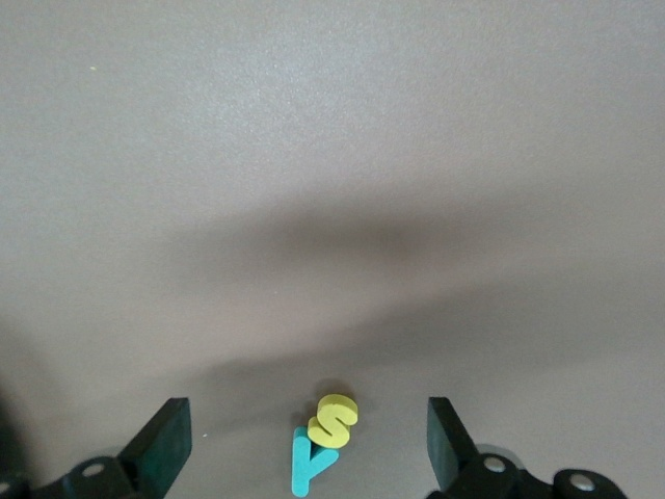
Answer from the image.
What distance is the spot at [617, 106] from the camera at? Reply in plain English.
Looking through the camera, the spot at [617, 106] is about 6.4 in away.
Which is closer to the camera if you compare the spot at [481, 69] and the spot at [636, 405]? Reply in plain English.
Between the spot at [481, 69] and the spot at [636, 405], the one closer to the camera is the spot at [481, 69].
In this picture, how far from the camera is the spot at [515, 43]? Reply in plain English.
The spot at [515, 43] sits 6.2 in from the camera.
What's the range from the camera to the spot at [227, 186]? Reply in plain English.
The distance from the camera to the spot at [227, 186] is 6.7 in.
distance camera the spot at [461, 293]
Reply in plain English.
The distance between the lens and the spot at [461, 293] is 7.1 in.
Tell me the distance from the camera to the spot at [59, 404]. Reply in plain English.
The photo places the spot at [59, 404] at a depth of 7.6 in.
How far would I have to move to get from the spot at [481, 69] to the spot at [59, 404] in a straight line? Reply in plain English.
From the spot at [481, 69] to the spot at [59, 404] it is 9.6 in.
